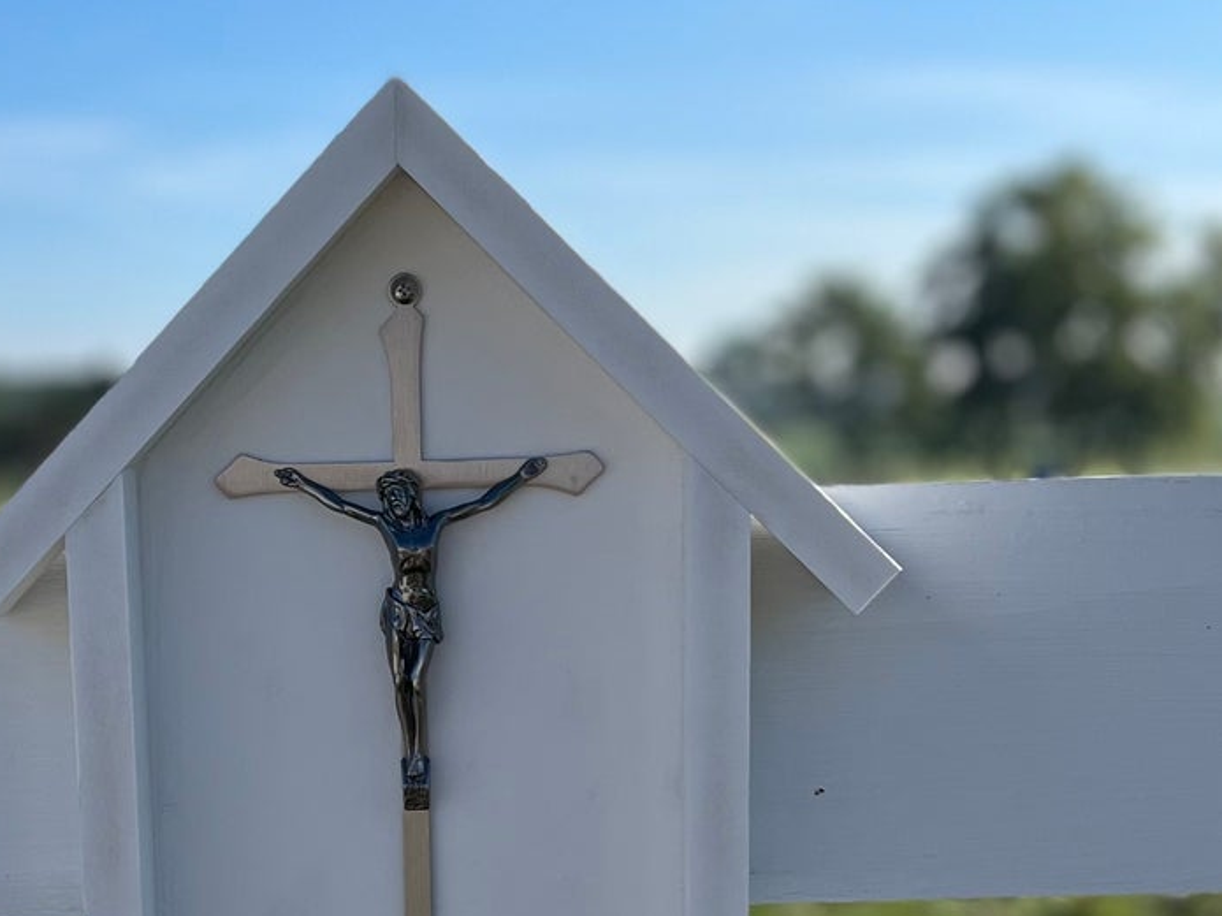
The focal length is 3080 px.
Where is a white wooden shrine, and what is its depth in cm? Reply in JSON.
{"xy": [517, 702], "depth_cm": 110.1}
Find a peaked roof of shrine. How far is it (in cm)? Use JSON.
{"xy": [287, 266], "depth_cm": 106.0}
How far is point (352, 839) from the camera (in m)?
1.120
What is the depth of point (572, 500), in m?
1.087
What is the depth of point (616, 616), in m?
1.095
